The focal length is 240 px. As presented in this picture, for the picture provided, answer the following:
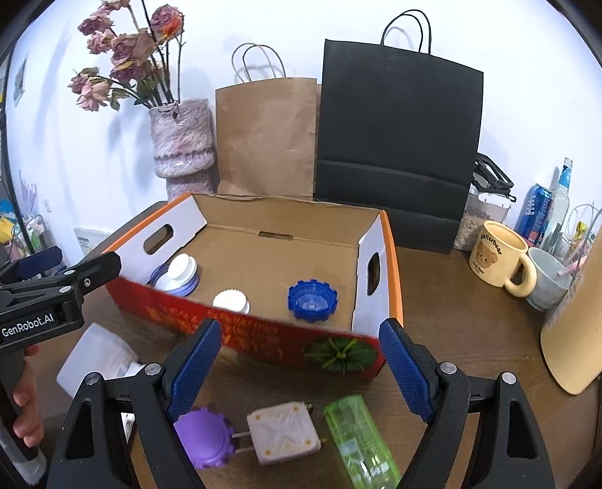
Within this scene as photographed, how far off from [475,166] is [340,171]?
0.233 meters

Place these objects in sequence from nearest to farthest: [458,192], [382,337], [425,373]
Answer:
[425,373] < [382,337] < [458,192]

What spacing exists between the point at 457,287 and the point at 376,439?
0.846 feet

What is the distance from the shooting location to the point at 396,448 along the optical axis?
0.123 m

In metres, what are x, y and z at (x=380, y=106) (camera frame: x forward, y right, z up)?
(0.284, 0.113, 0.198)

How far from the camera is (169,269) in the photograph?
0.275 m

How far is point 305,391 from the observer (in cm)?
17.5

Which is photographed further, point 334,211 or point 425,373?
point 334,211

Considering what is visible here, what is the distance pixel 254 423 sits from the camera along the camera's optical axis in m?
0.123

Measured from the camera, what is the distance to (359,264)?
31.2cm

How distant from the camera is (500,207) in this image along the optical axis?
0.989 ft

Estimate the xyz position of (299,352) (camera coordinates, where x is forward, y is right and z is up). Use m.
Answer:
(0.174, -0.001, -0.085)

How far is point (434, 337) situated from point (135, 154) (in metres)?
0.769

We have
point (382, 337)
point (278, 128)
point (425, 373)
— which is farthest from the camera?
point (278, 128)

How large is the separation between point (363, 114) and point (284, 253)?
0.777 feet

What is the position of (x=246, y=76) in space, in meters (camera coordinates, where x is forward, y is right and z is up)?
(0.380, -0.109, 0.337)

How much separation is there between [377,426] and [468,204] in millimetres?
356

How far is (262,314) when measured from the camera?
249 millimetres

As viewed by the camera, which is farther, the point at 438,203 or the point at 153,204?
the point at 153,204

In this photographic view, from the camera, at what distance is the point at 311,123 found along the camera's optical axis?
0.363 meters

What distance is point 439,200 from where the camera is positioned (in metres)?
0.327

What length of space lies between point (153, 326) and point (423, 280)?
355 mm

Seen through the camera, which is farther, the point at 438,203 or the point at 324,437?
the point at 438,203
